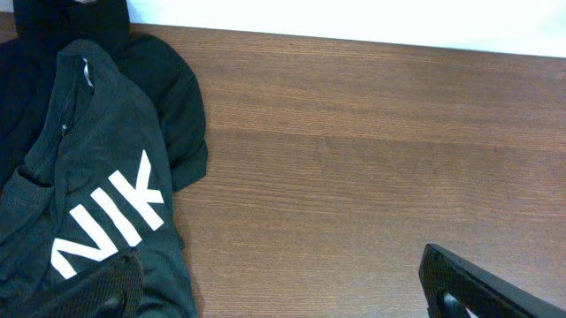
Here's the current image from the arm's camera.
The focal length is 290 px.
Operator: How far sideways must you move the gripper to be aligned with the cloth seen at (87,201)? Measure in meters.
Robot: 0.234 meters left
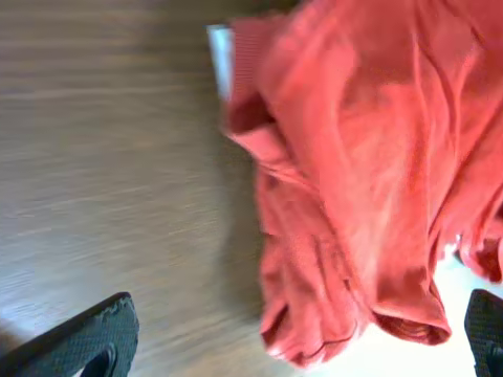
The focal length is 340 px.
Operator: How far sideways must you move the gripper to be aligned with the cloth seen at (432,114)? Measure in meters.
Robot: 0.072 meters right
